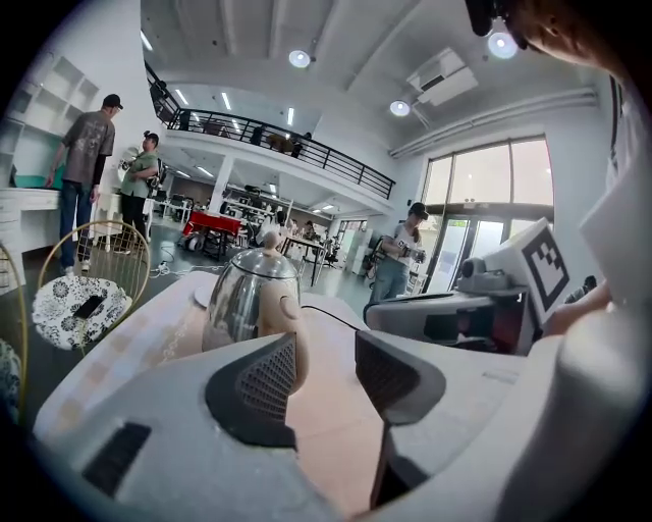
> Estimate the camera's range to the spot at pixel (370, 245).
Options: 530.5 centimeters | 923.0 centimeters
530.5 centimeters
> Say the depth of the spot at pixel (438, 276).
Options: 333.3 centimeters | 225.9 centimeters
333.3 centimeters
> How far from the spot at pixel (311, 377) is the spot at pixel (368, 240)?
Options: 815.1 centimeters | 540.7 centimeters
540.7 centimeters
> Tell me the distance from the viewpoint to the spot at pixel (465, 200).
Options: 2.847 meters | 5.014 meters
2.847 meters
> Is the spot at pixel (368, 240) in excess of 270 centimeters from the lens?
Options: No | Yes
Yes
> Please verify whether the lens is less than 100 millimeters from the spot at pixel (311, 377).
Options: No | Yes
No
